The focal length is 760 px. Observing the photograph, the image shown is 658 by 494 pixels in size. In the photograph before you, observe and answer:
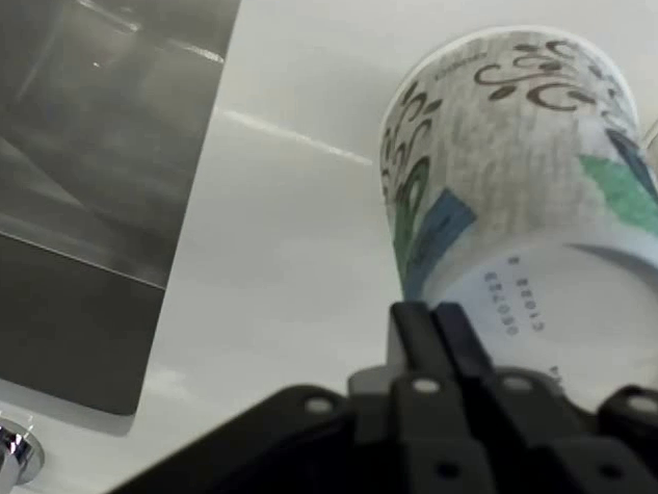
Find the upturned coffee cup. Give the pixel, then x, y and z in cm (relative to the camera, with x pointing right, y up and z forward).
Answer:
(541, 201), at (4.9, 1.1, 18.1)

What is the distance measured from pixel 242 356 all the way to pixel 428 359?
0.293m

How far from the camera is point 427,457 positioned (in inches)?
3.93

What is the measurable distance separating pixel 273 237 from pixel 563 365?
0.213m

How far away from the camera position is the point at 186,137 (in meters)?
0.553

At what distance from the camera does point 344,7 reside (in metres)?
0.326

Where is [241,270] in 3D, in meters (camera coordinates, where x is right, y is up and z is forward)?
(-0.046, -0.013, 0.395)

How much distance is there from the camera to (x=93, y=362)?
0.519 m

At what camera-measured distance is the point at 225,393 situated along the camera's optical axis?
43.8cm

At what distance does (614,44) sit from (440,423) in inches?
10.03

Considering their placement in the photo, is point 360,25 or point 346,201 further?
point 346,201

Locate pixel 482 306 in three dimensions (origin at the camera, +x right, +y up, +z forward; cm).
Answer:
(3.6, -1.4, 18.1)

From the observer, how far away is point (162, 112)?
1.790 feet

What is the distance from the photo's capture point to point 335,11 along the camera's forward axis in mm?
328

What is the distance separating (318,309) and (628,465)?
30.5 cm

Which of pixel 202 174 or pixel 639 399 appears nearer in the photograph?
pixel 639 399

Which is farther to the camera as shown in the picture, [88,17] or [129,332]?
[129,332]

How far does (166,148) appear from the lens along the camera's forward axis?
22.00 inches
